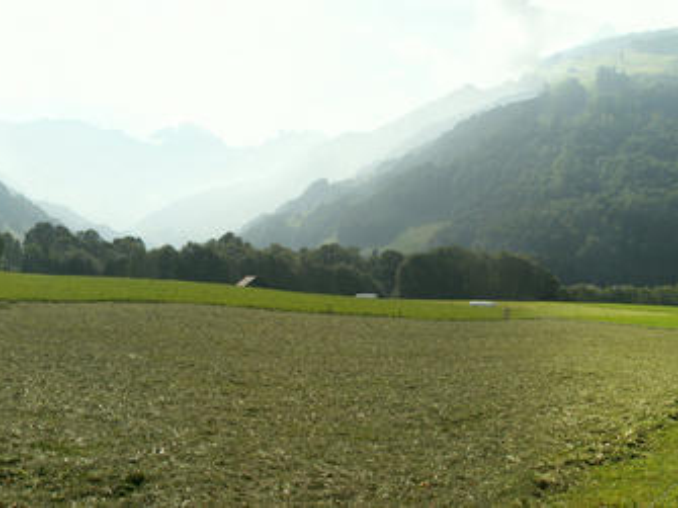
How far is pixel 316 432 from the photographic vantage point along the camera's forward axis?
22.5 metres

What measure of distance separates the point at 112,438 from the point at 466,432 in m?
11.7

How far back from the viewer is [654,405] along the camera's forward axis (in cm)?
2720

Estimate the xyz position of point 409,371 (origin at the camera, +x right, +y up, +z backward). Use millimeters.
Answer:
(4067, -6783, -38291)

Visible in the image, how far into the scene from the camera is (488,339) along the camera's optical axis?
2482 inches

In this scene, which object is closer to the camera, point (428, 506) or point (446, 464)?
point (428, 506)

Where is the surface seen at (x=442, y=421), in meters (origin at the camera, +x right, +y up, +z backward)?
(3.80, -6.21, -24.53)

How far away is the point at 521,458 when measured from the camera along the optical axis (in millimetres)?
19110

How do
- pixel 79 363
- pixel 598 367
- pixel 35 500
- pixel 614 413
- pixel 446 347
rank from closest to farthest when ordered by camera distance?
pixel 35 500, pixel 614 413, pixel 79 363, pixel 598 367, pixel 446 347

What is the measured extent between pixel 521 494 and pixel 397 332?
48.1 metres

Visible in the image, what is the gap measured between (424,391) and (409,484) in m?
14.5

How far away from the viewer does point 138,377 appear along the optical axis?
32.1 meters

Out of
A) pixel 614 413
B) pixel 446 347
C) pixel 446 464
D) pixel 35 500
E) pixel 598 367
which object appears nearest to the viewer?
pixel 35 500

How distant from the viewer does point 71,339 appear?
4462 cm

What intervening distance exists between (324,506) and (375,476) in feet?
9.08

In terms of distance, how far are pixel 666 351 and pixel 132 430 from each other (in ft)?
154

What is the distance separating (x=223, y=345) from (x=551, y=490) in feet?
108

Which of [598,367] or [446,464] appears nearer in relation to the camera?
[446,464]

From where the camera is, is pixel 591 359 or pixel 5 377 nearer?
pixel 5 377

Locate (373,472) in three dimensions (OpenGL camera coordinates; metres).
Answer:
(0.92, -5.94, -17.99)

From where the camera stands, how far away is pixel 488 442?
21319 millimetres

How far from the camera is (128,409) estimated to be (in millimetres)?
24958

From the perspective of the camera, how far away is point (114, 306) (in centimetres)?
6996
